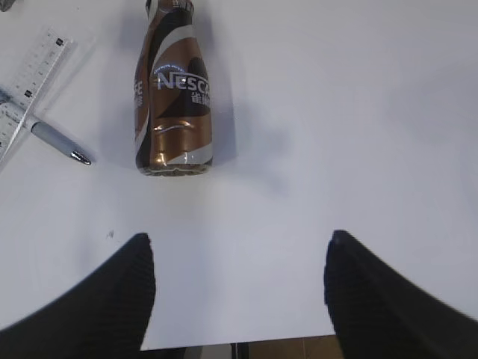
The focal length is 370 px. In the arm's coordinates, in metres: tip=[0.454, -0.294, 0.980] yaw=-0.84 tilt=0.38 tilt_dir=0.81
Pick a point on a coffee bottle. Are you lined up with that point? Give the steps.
Coffee bottle: pixel (172, 81)
Going straight down, the gripper lands at: (240, 184)
Gap right in the image ≈ -0.047 m
Gap up in the image ≈ 0.078 m
Image right, in the arm's axes = (cos(yaw), sin(yaw)) = (cos(-0.84), sin(-0.84)) = (0.667, -0.745)
Image up, in the arm's axes = (-sin(yaw), cos(yaw)) = (0.745, 0.667)
Move = gap right * image right + gap up * image up = -0.047 * (0.667, -0.745) + 0.078 * (0.745, 0.667) = (0.027, 0.087) m
New position = tip + move = (0.454, -0.294) + (0.027, 0.087) = (0.481, -0.207) m
Length of the move = sqrt(0.027^2 + 0.087^2) = 0.091 m
Lined up (within 0.02 m)? 0.091 >= 0.02, so no
